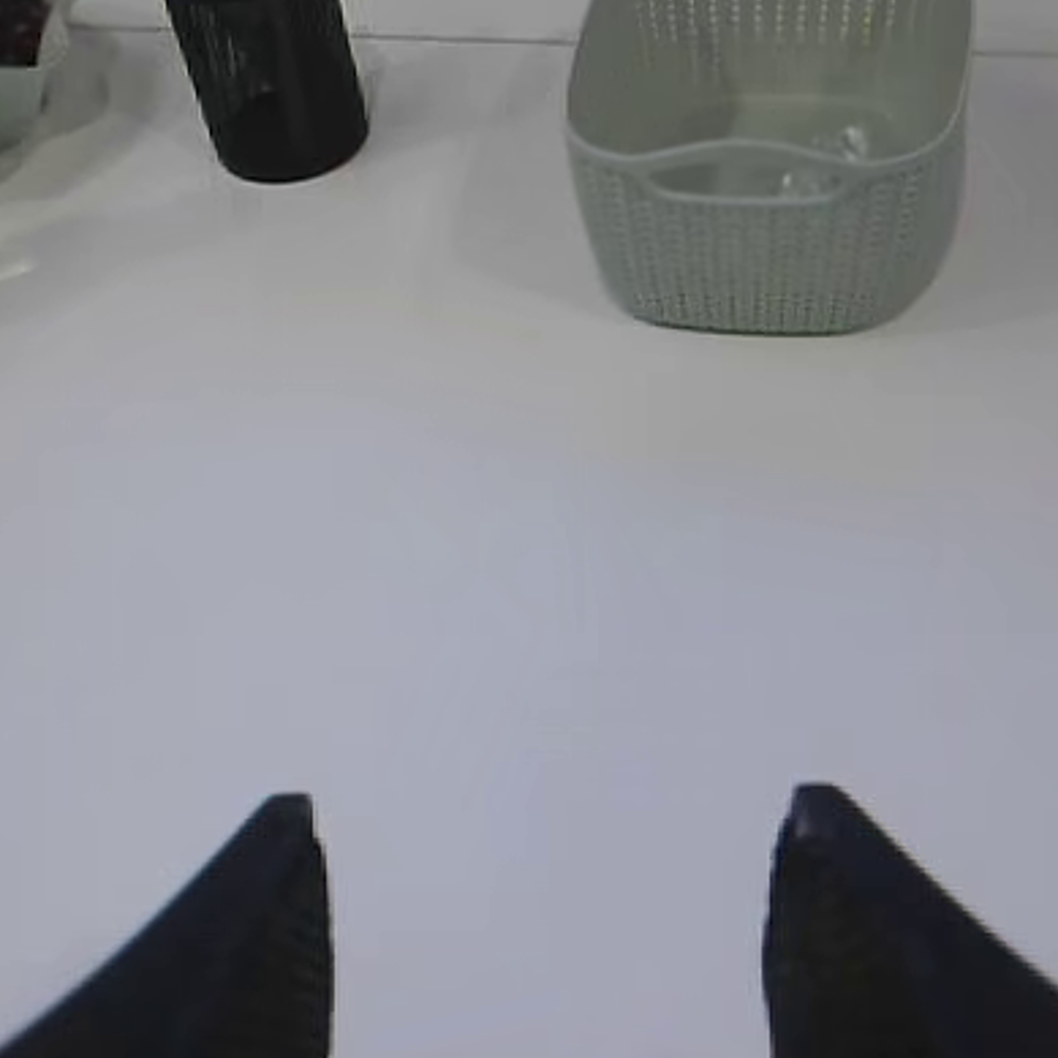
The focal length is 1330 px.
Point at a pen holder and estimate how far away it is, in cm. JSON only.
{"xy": [267, 55], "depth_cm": 62.1}
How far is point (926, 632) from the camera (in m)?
0.453
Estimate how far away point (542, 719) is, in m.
0.446
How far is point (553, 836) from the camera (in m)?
0.418
